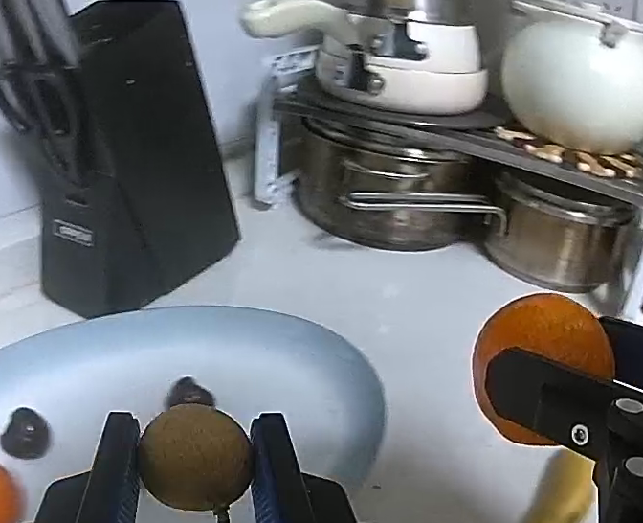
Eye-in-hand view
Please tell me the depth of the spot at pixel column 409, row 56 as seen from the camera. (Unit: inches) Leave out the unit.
20.1
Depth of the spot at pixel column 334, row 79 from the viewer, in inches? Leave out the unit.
21.6
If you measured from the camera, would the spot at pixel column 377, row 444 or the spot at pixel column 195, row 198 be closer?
spot at pixel column 377, row 444
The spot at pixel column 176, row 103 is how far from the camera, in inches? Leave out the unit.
15.9
